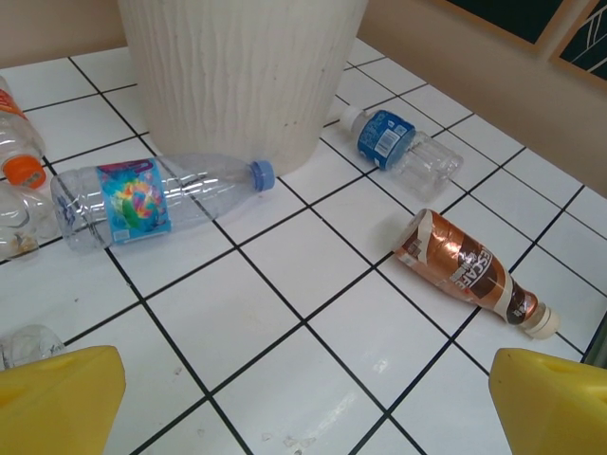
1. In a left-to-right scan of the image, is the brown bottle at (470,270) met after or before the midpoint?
after
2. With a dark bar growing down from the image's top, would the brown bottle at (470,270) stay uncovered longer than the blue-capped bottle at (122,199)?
yes
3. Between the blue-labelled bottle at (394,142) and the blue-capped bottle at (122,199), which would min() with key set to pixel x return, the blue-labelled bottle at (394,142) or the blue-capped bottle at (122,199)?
the blue-capped bottle
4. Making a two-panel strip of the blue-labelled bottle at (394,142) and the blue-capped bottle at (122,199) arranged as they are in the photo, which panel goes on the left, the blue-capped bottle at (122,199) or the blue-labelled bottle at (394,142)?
the blue-capped bottle
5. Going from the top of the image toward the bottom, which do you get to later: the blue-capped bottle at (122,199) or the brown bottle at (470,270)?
the brown bottle
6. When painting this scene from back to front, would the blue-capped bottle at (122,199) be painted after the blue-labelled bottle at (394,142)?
yes
